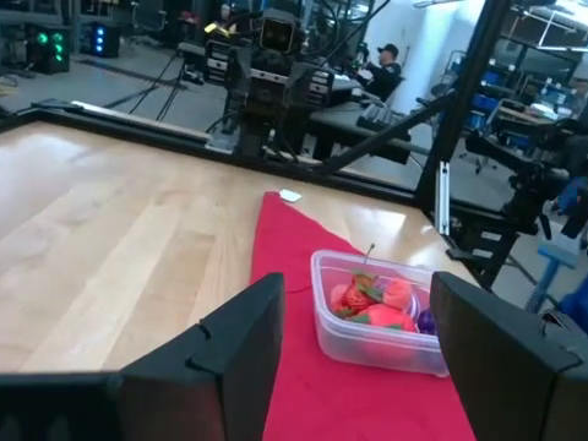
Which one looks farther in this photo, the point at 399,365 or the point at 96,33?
the point at 96,33

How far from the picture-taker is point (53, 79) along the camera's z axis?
3.482m

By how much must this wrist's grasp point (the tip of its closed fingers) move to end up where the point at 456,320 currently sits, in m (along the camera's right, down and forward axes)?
(0.018, 0.003, -0.022)

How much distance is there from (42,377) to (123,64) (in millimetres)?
4641

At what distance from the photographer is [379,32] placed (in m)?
3.495

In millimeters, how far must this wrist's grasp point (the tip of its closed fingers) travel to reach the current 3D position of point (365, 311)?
249

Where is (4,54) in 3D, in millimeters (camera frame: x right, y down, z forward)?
(-2434, -1400, 3533)

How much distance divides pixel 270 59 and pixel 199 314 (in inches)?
14.92

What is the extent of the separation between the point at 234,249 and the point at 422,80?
3.592 m

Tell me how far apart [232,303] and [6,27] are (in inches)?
175.35

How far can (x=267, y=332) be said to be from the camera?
8.5 cm

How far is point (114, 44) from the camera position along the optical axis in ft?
13.534

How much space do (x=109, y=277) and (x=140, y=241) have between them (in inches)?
2.85

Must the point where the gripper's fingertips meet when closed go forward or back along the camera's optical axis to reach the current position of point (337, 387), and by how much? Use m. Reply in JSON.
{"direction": "forward", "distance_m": 0.202}

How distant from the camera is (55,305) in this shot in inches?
13.12

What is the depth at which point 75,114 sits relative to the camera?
744 millimetres

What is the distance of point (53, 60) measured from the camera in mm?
3751

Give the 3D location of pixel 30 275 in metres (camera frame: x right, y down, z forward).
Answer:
(-0.227, 0.047, 0.359)

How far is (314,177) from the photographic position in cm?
76.4

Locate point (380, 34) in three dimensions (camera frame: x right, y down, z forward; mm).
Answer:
(778, -1663, 3502)

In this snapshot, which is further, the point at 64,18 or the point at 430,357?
the point at 64,18

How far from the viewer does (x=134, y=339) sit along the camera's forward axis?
31.8cm

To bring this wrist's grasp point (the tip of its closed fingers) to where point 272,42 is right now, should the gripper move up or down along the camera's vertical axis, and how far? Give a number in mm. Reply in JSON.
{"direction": "up", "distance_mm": 271}

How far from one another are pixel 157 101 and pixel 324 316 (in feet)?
11.294

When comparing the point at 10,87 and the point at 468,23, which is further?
the point at 468,23

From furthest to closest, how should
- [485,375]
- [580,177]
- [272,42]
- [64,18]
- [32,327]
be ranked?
[64,18] > [580,177] > [272,42] > [32,327] > [485,375]

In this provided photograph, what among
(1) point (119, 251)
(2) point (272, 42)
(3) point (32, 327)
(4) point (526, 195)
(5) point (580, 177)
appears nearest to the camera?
(3) point (32, 327)
